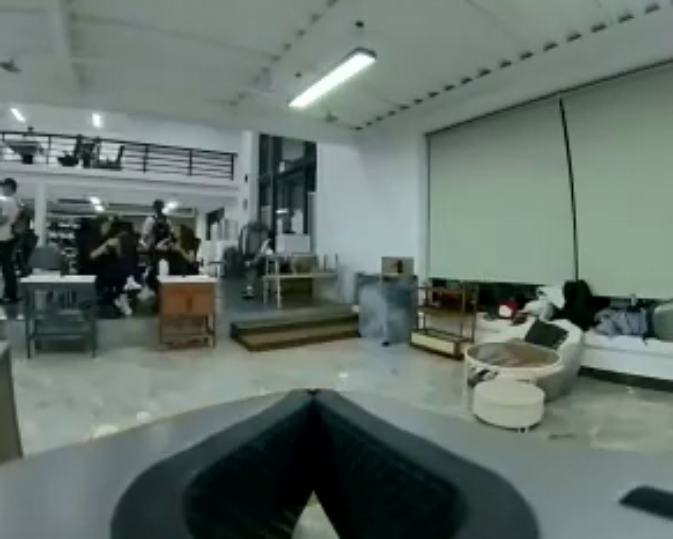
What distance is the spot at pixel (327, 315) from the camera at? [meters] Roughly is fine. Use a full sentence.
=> The depth of the spot at pixel (327, 315) is 4.6 metres.
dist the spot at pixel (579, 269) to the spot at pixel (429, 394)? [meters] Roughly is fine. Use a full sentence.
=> From the spot at pixel (579, 269) to the spot at pixel (429, 394) it is 1.8 metres.
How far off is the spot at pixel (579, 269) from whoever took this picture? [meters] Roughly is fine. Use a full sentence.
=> In this image, the depth of the spot at pixel (579, 269) is roughly 2.9 metres.
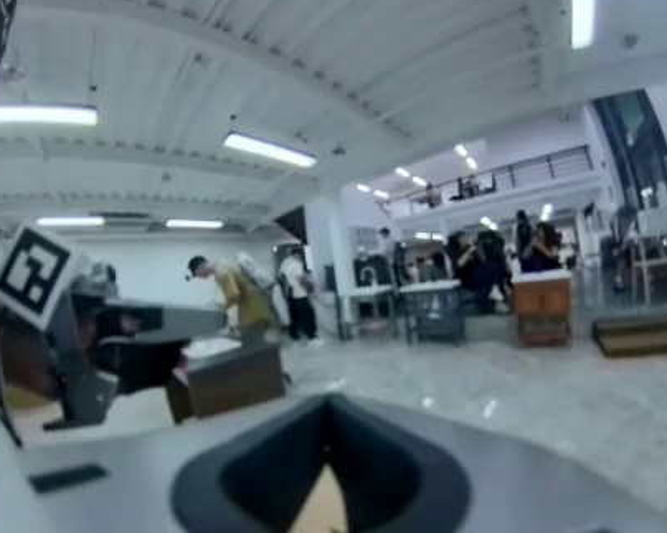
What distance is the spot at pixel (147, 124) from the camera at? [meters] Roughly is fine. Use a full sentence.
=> The depth of the spot at pixel (147, 124) is 2.1 metres.
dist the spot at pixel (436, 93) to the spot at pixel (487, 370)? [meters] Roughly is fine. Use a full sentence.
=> From the spot at pixel (436, 93) to the spot at pixel (487, 370) it is 2.9 metres.
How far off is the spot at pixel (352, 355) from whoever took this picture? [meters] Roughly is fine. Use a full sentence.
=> In this image, the depth of the spot at pixel (352, 355) is roughly 3.1 metres.
